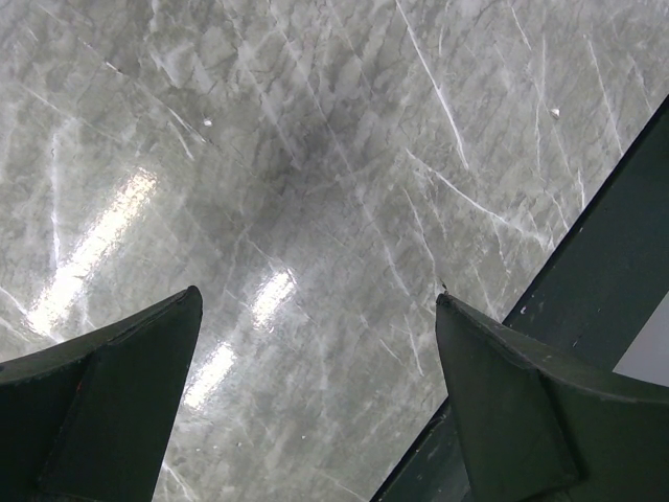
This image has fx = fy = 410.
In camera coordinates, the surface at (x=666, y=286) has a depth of 35.5 centimetres.
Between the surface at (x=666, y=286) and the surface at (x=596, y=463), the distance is 39.0 centimetres.
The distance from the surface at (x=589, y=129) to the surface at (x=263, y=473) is 34.9 centimetres.
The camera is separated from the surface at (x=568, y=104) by 30.0 centimetres.
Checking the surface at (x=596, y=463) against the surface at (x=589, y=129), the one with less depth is the surface at (x=596, y=463).
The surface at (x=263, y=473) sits 28.6 centimetres from the camera.
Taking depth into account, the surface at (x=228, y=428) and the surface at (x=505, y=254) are 23.4 centimetres apart.
